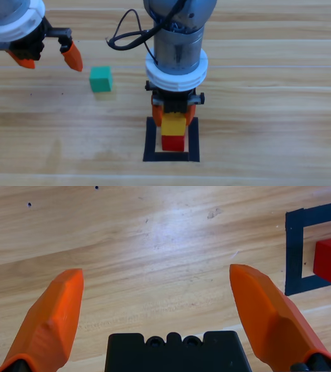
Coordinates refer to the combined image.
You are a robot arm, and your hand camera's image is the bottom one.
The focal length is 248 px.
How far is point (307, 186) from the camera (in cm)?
25.4
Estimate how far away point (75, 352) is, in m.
0.299
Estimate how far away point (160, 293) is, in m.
0.282
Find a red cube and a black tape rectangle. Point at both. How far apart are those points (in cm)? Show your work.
Red cube: pixel (329, 261), depth ≈ 26.5 cm
Black tape rectangle: pixel (294, 251), depth ≈ 27.8 cm
Gap across the image ≈ 3.2 cm
Depth gap = 27.8 - 26.5 = 1.3 cm
Distance = √(gap across the image² + depth gap²) = √(3.2² + 1.3²) = 3.5 cm
